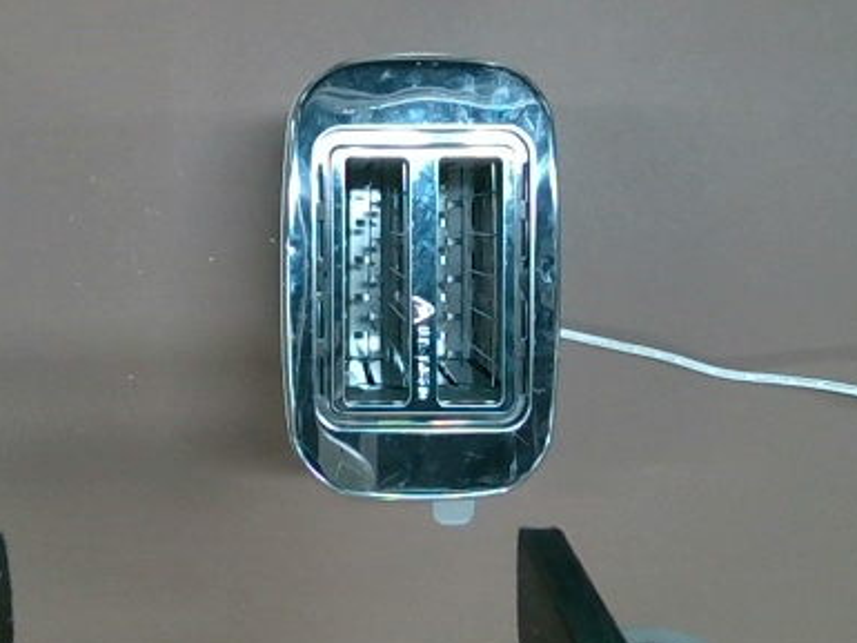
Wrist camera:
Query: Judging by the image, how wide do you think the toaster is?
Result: 15.7cm.
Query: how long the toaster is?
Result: 24.6cm.
